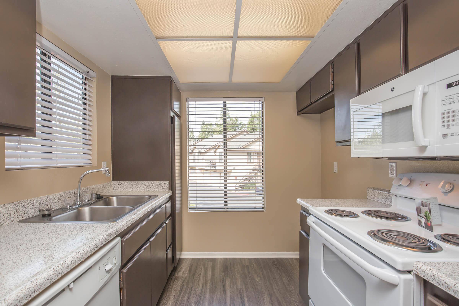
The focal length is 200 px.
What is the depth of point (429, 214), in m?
1.034
